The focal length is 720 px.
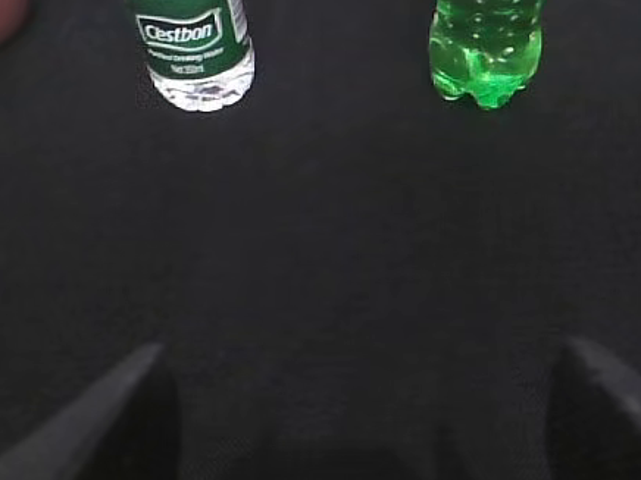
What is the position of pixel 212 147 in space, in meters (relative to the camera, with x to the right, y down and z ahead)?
(-0.057, -0.049, 0.387)

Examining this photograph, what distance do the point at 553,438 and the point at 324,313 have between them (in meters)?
0.207

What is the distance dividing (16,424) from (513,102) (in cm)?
28.3

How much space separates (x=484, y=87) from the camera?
37.3 centimetres

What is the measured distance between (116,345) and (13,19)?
0.797ft

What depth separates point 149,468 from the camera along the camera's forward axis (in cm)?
10.7

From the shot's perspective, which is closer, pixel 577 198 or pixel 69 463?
pixel 69 463

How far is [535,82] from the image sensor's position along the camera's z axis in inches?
15.38

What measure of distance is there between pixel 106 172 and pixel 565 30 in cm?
26.9

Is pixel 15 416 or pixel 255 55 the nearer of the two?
pixel 15 416

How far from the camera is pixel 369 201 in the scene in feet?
1.161

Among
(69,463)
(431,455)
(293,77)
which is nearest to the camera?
(69,463)

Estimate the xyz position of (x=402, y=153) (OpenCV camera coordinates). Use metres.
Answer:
(0.042, -0.045, 0.370)

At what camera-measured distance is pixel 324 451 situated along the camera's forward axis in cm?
28.3

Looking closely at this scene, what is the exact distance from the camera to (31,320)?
1.094 ft

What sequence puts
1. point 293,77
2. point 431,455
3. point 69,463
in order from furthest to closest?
point 293,77 > point 431,455 > point 69,463

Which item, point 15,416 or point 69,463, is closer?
point 69,463

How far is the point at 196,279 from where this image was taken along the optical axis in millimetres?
338

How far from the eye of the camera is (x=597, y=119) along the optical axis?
0.370m

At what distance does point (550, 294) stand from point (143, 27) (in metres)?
0.238

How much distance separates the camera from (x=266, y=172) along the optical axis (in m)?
0.372

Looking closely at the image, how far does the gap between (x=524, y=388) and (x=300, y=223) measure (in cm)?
13.0

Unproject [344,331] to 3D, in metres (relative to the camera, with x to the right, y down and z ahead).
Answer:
(0.011, 0.040, 0.313)
